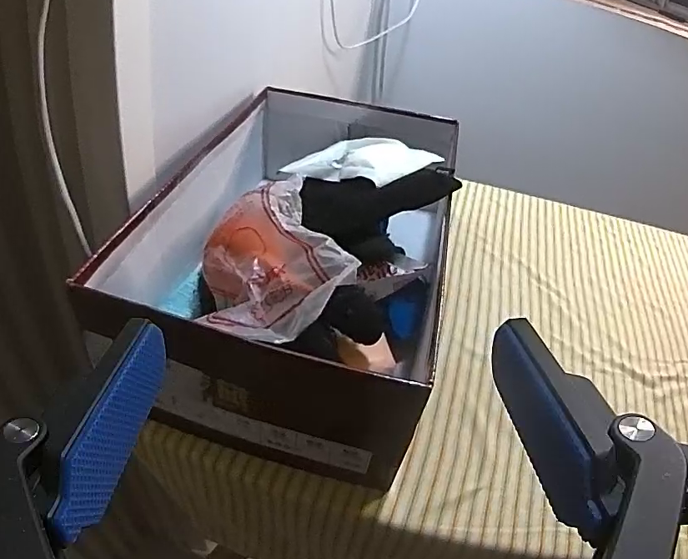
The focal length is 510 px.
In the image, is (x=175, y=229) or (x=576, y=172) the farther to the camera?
(x=576, y=172)

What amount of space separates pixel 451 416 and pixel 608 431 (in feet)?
0.780

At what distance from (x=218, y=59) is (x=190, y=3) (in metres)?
0.064

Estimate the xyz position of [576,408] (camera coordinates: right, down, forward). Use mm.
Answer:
(40, 24, 81)

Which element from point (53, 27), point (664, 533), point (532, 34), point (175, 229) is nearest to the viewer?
point (664, 533)

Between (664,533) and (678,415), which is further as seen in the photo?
(678,415)

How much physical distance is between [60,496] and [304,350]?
0.185m

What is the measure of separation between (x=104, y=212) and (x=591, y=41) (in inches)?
29.40

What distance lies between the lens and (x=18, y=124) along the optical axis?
11.73 inches

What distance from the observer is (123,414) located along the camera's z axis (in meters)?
0.091

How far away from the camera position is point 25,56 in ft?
0.858

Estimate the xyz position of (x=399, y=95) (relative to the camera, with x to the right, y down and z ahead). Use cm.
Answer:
(9.7, -31.5, 84.3)

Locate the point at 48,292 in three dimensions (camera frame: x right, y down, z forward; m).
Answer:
(-0.259, 0.021, 0.401)

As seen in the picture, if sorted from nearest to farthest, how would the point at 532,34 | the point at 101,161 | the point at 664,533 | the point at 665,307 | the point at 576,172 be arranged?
the point at 664,533
the point at 101,161
the point at 665,307
the point at 532,34
the point at 576,172

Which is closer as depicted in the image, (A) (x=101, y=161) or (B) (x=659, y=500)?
(B) (x=659, y=500)

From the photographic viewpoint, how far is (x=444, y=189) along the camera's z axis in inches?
12.54

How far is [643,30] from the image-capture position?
0.641 meters

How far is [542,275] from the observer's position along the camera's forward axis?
1.377 feet

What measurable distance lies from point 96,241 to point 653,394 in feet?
1.320

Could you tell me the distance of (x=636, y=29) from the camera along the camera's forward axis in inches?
25.37

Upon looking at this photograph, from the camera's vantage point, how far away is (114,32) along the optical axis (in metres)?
0.226

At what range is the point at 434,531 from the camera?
0.246 metres

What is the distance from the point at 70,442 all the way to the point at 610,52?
858mm
